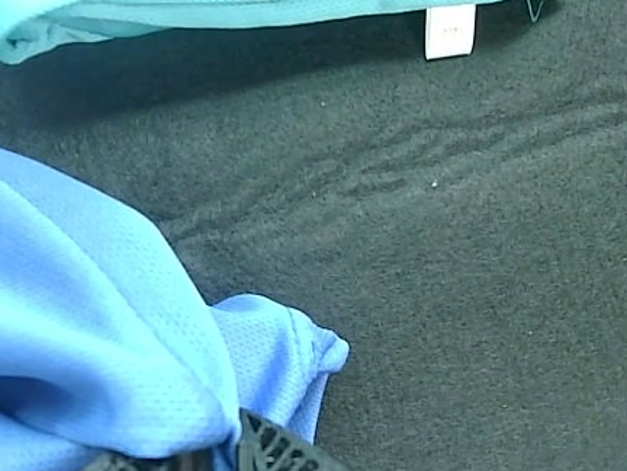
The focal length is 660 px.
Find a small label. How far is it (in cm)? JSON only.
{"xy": [450, 26], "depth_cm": 19.0}
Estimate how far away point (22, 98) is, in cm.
18.7
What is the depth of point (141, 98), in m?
0.19
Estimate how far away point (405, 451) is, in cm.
18.3
